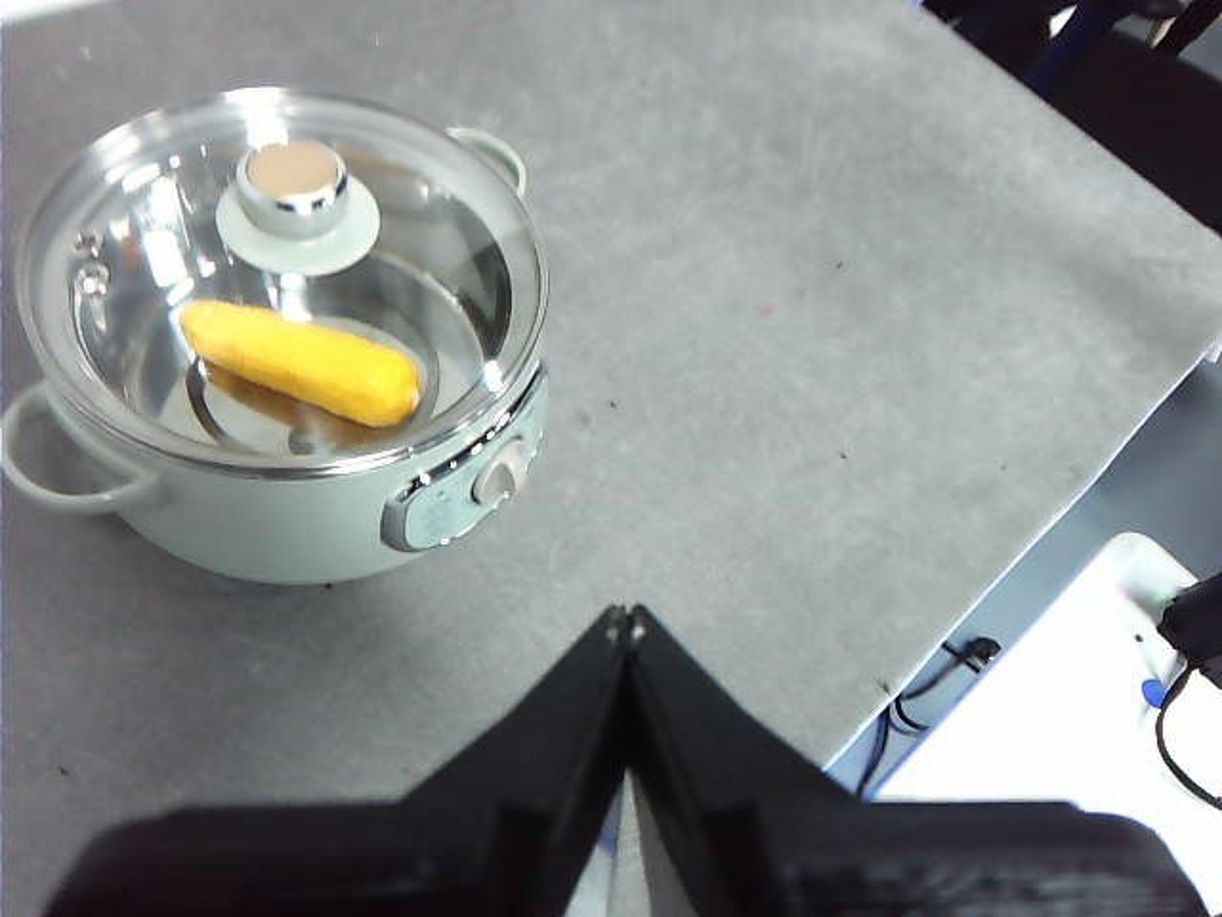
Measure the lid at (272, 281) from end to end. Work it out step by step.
True span ~ 24.0 cm
Edges: (24, 242), (540, 325)
Span in the image = sqrt((540 - 24)**2 + (325 - 242)**2) = 523 px
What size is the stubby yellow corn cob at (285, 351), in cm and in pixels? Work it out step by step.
True span ~ 13.4 cm
Edges: (184, 313), (416, 400)
Span in the image = sqrt((416 - 184)**2 + (400 - 313)**2) = 248 px
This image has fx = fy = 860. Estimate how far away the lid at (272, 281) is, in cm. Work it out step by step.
Depth = focal length * true span / span in the image = 860 * 24.0 / 523 = 39.5 cm
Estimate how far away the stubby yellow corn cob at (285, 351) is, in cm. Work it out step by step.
Depth = focal length * true span / span in the image = 860 * 13.4 / 248 = 46.5 cm
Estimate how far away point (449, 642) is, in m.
0.486
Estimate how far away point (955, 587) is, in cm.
56.4
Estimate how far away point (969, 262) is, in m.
0.730
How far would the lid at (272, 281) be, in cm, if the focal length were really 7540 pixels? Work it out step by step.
Depth = focal length * true span / span in the image = 7540 * 24.0 / 523 = 346.0 cm
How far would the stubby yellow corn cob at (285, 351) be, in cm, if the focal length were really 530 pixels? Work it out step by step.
Depth = focal length * true span / span in the image = 530 * 13.4 / 248 = 28.6 cm
